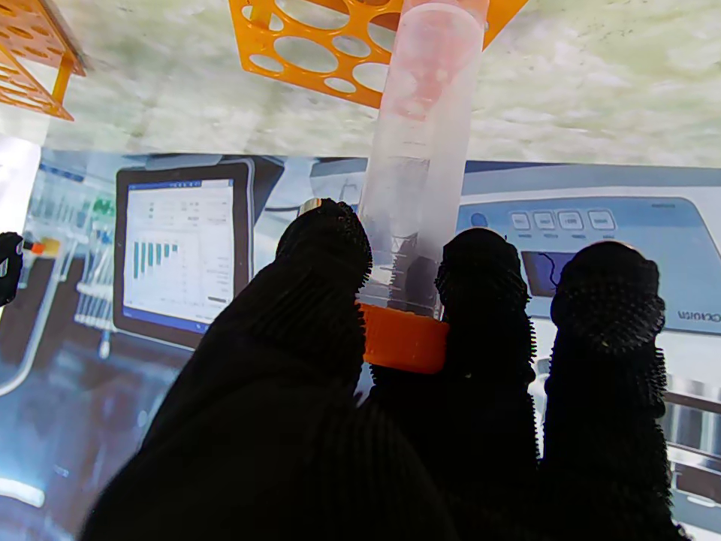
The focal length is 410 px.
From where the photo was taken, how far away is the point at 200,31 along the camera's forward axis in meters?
0.30

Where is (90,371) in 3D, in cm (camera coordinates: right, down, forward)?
(-57.0, 21.4, 91.8)

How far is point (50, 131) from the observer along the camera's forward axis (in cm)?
77.0

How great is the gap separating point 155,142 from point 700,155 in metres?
0.71

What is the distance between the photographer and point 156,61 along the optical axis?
1.206 ft

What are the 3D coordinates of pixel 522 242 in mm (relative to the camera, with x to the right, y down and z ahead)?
(226, -39, 554)

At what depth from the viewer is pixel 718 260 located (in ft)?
1.48

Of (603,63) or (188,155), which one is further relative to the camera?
(188,155)

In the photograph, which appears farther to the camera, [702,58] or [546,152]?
[546,152]

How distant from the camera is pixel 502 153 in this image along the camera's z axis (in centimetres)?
40.2

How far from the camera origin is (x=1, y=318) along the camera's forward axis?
1.06 metres

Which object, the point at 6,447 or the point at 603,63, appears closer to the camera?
the point at 603,63

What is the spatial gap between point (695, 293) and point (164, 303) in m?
0.90

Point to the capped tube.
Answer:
(420, 166)

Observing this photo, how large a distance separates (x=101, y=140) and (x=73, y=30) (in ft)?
1.53

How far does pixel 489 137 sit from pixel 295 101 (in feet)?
0.60

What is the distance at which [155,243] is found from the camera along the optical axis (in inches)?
35.82

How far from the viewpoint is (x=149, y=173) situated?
960mm
